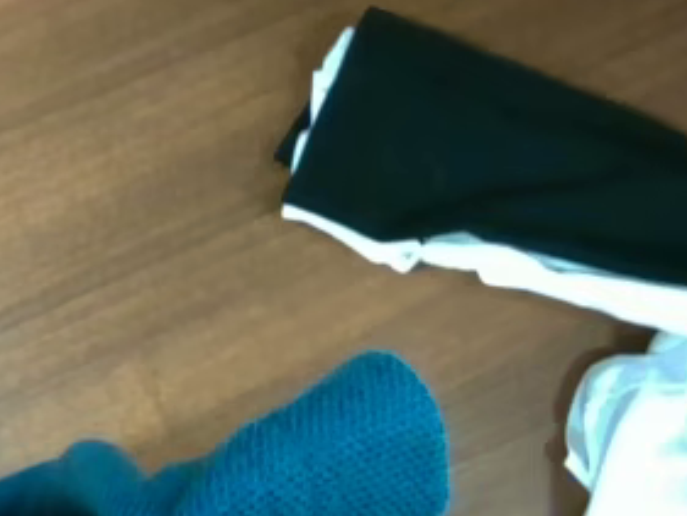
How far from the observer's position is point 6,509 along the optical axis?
417 mm

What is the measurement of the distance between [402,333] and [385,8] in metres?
0.212

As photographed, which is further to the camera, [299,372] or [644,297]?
[299,372]

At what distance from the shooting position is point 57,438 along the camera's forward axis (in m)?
0.433

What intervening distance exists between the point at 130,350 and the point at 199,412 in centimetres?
5.4

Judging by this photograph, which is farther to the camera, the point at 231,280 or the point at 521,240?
the point at 231,280

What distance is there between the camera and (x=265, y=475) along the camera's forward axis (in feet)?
0.291

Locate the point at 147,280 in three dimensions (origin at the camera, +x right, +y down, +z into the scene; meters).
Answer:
(-0.117, 0.013, 0.464)

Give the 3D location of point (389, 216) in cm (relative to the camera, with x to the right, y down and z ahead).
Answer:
(2.4, -2.4, 46.6)

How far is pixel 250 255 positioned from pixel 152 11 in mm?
184

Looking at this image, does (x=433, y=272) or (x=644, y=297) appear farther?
(x=433, y=272)

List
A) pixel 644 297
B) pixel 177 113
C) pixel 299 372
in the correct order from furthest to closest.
pixel 177 113, pixel 299 372, pixel 644 297

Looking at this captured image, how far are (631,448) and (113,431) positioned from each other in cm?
26.9

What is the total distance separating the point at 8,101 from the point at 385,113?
0.796ft

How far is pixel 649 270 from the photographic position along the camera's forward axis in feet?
1.407

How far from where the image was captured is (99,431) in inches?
17.18

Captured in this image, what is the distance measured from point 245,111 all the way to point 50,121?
0.127 meters

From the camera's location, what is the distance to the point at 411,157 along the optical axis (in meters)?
0.472

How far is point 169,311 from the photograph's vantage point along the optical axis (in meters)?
0.459

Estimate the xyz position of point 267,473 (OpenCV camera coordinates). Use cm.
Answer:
(-0.9, 2.4, 8.9)

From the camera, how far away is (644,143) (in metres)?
0.491

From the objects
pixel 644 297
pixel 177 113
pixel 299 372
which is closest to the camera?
pixel 644 297

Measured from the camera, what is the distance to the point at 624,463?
16.87 inches
